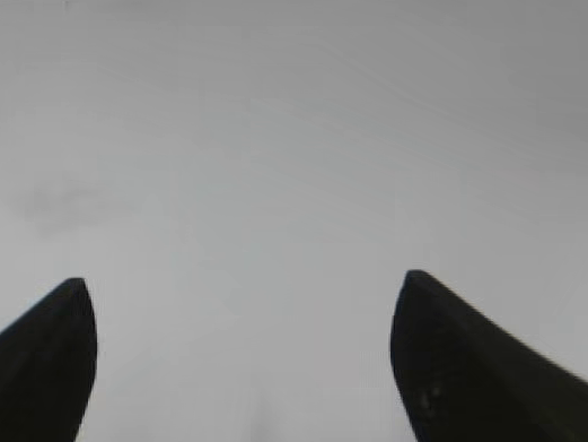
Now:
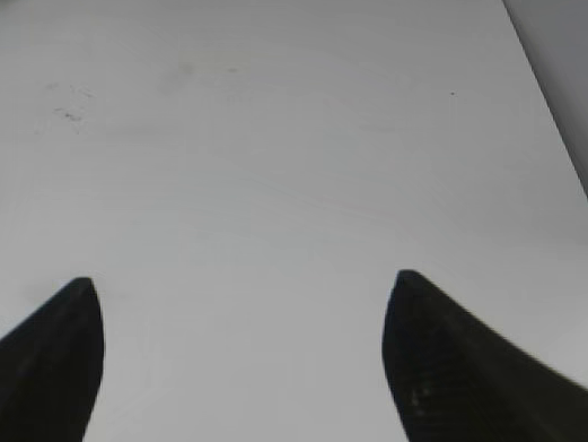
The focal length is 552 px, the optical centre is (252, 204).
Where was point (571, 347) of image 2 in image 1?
out of view
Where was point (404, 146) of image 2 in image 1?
[460, 23]
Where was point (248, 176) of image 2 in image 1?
[272, 58]
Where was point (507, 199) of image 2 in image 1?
[572, 96]
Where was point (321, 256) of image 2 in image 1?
[350, 160]
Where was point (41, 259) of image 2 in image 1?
[35, 152]
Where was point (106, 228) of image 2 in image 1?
[107, 118]
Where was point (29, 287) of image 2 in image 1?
[24, 185]
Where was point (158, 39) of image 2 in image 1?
out of view
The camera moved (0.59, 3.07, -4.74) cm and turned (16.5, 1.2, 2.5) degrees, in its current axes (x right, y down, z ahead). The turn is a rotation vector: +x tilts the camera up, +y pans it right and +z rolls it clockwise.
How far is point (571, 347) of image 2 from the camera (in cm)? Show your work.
Same point in image 1: out of view, so can't triangulate
Depth ~ 33.9 cm
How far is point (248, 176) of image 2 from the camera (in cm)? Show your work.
Same point in image 1: (272, 58)
Lens distortion: small
Without the rotation = (272, 58) rotated by (-16.5, -1.2, -2.5) degrees = (257, 220)
Shift in y = 220 - 176 = 44 px
Pixels from centre = 220 - 204 = 16 px
Depth = (focal length * move down - pixels from centre * move ahead) / shift = (552 * 3.07 - 16 * (-4.74)) / 44 = (1694.64 - (-75.84)) / 44 = 1770.48 / 44 = 40.2 cm
